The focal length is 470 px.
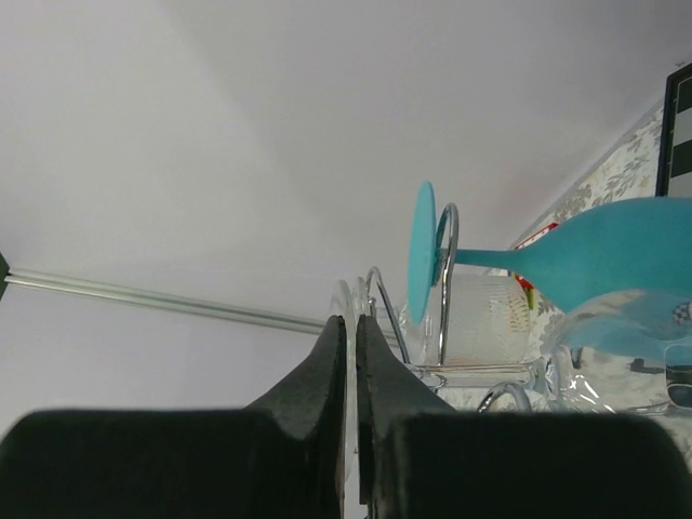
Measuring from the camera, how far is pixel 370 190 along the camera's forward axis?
725mm

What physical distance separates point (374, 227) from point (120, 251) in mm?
504

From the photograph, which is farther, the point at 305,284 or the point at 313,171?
the point at 305,284

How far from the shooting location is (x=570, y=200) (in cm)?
66.6

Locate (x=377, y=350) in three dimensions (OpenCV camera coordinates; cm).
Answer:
(0.7, 2.1, 10.6)

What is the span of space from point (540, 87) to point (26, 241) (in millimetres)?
937

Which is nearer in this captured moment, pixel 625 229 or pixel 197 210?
pixel 625 229

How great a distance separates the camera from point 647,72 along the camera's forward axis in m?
0.523

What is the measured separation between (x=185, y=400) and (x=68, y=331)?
0.285 m

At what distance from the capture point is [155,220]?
827mm

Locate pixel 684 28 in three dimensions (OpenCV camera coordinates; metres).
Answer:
(0.353, -0.241, 0.477)

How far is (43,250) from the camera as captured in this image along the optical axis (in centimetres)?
93.5

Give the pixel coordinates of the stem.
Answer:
(488, 257)

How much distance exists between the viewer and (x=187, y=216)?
32.02 inches

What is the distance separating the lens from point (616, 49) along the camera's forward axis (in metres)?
0.503

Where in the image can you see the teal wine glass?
(650, 254)

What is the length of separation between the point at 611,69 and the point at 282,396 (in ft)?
1.941

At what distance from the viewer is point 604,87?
543mm

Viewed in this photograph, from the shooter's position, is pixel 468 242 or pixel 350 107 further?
pixel 468 242
